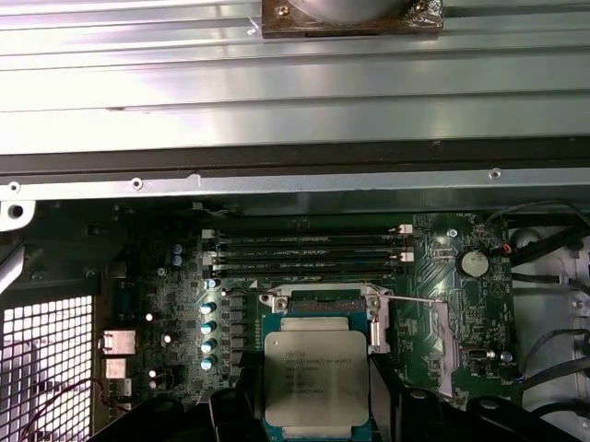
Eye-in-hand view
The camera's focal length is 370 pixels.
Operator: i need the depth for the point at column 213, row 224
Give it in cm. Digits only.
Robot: 28.8
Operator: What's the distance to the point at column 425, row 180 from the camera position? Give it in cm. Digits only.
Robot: 13.9
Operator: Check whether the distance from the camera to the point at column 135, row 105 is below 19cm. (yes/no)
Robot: No
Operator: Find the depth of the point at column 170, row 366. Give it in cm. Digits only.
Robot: 28.0
